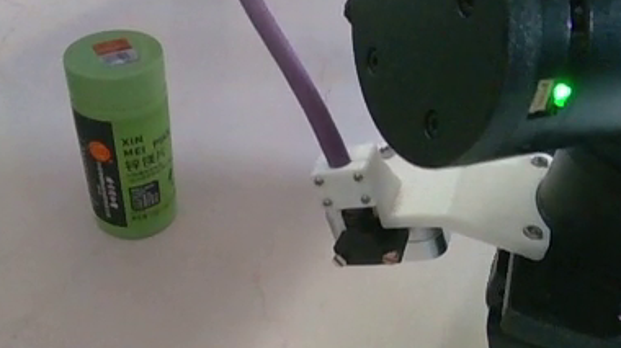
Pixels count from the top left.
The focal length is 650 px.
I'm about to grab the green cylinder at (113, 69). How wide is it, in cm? 4.7 centimeters
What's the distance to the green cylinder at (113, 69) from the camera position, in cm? 30.9 centimeters.
